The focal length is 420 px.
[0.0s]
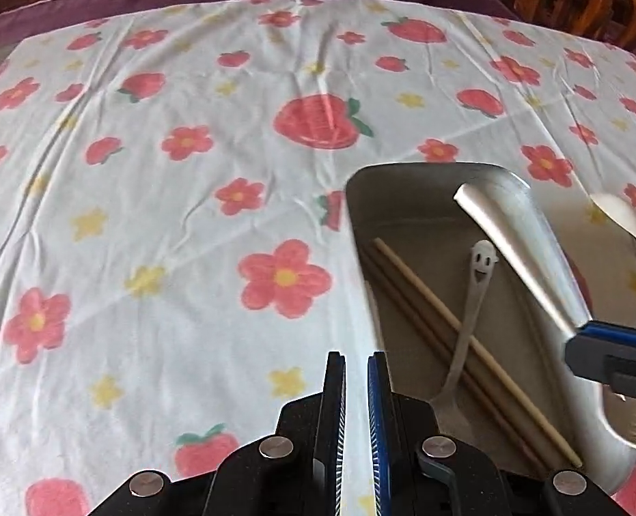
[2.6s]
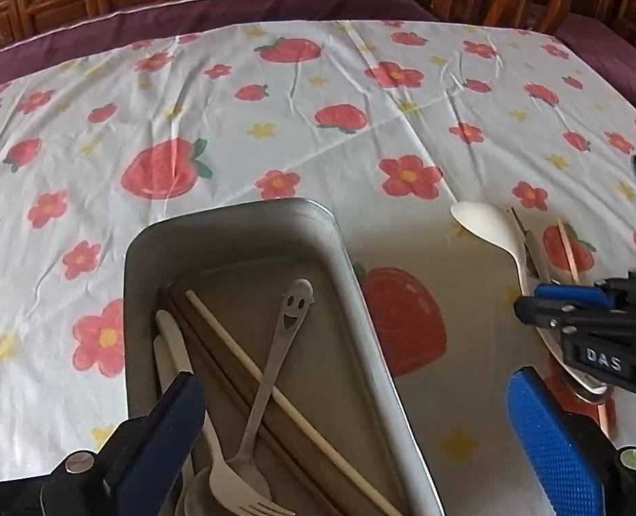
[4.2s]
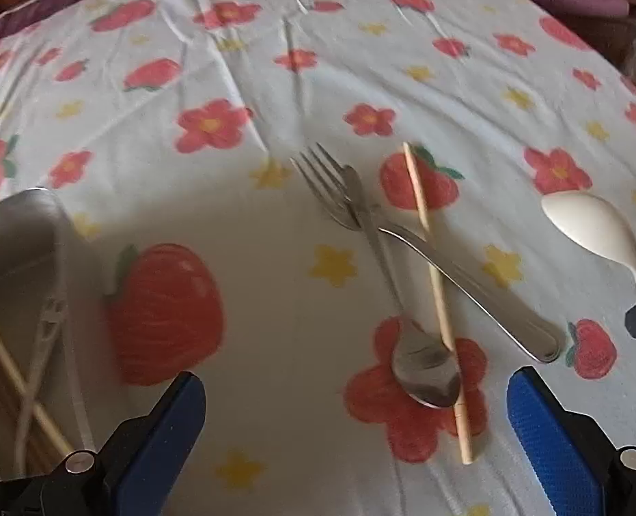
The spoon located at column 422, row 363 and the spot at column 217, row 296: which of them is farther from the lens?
The spot at column 217, row 296.

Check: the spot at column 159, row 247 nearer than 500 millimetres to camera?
Yes.

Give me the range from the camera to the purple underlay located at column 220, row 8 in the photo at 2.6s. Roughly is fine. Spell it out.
Eight hundred seventy millimetres.

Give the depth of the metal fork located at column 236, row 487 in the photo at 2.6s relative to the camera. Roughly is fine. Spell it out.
One hundred eighty-four millimetres.

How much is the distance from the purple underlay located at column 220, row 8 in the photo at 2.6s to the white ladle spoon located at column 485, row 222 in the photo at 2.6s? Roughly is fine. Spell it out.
Nine hundred eight millimetres.

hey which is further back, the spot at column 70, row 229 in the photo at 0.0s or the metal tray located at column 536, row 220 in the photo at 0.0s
The spot at column 70, row 229 in the photo at 0.0s.

